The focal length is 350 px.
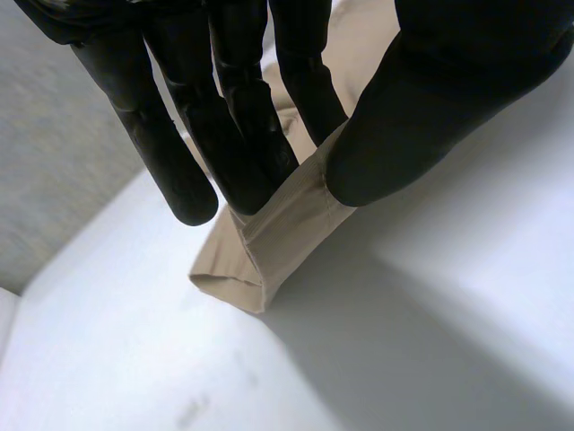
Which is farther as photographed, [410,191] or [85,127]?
[85,127]

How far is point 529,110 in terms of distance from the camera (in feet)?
0.75

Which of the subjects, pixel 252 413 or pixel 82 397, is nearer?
pixel 252 413

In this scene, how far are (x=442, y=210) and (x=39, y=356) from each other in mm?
484

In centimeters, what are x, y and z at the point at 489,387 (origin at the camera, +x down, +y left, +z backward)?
(7.2, -8.6, -15.0)

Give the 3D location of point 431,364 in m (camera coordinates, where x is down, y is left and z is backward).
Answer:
(0.069, -0.069, -0.167)

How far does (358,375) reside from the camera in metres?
0.18

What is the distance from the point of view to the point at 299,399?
0.19 meters

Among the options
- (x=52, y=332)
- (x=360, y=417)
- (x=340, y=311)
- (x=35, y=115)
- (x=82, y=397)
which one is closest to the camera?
(x=360, y=417)

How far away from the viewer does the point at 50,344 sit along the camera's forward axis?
43.2 centimetres

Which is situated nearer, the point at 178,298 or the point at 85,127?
the point at 178,298

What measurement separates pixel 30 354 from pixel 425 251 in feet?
1.65

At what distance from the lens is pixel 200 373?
24.4cm

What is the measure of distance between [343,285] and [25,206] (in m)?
0.66

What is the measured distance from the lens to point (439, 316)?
17.8 centimetres

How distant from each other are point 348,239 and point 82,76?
1.991 ft

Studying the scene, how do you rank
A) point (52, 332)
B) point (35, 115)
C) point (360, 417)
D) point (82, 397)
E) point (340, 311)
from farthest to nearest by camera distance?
point (35, 115)
point (52, 332)
point (82, 397)
point (340, 311)
point (360, 417)

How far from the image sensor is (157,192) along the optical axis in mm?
567

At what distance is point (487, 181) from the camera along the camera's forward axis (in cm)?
21.3

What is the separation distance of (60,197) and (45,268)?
0.464 feet

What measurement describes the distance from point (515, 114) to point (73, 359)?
18.00 inches

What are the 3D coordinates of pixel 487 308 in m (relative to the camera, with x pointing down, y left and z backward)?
(0.044, -0.097, -0.169)

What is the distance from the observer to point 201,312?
0.29m
